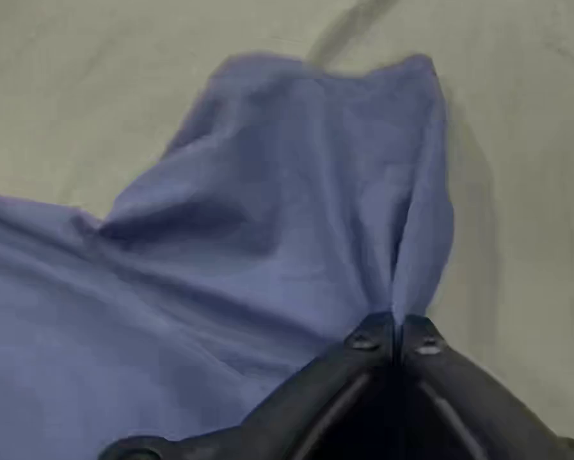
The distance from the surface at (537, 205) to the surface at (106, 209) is 9.0 in.
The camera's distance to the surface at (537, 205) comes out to 6.0 in.
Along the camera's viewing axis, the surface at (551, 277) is 5.4 in out.
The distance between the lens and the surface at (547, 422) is 4.5 in.
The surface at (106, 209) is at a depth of 7.6 in.
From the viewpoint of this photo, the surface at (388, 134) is 6.5 in away.
